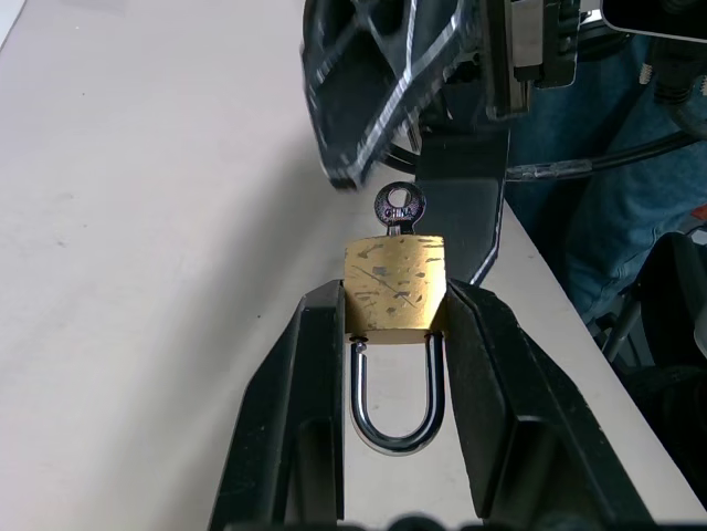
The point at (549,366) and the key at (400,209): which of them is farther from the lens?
The key at (400,209).

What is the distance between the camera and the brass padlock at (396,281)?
0.094 m.

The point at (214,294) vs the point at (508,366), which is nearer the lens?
The point at (508,366).

